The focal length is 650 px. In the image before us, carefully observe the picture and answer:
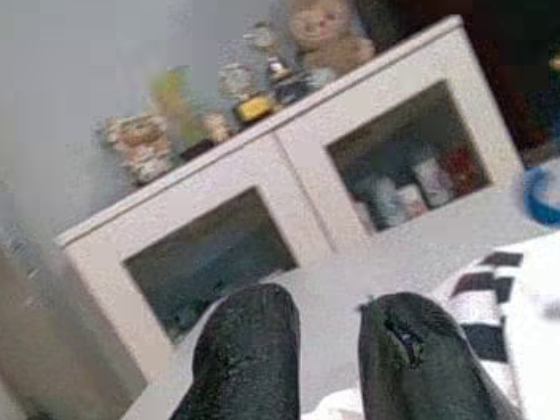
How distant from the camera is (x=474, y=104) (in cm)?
111.3

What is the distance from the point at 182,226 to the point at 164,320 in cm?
15.6

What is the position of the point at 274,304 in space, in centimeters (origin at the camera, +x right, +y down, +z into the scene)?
(-0.1, 1.3, 8.8)

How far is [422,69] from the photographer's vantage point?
1.090m

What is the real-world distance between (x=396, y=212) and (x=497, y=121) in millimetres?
229

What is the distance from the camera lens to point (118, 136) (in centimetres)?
131.0

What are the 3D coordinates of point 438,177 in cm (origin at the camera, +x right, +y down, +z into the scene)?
(29.1, -5.8, 120.2)

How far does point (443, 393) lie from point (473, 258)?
1.667 ft

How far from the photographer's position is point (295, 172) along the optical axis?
104.6 centimetres

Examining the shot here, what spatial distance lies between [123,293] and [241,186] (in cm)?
24.7

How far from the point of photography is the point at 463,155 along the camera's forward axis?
1.152m

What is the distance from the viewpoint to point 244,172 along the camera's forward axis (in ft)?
3.370

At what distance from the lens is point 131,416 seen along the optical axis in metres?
0.615

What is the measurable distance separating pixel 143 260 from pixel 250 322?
0.948 meters

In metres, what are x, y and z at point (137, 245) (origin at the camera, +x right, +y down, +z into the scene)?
(-0.219, 0.056, 0.987)

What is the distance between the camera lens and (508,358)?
0.279m

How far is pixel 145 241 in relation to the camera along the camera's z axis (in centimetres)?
99.0
